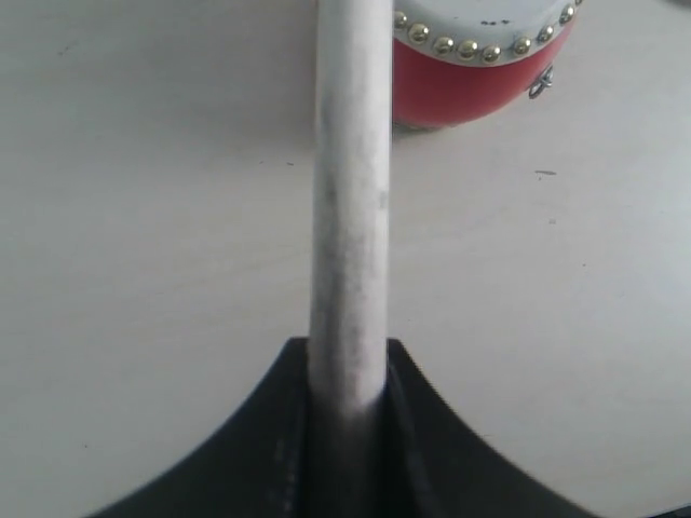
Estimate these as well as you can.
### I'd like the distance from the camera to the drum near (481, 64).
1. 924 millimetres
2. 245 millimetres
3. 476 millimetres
2. 245 millimetres

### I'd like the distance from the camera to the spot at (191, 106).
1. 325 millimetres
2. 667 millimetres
1. 325 millimetres

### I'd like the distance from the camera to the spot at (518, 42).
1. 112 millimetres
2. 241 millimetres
2. 241 millimetres

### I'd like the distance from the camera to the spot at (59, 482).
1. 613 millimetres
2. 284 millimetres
2. 284 millimetres

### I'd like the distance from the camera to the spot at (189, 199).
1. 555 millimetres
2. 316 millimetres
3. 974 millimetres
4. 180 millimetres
2. 316 millimetres

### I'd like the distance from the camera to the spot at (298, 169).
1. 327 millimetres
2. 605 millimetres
1. 327 millimetres

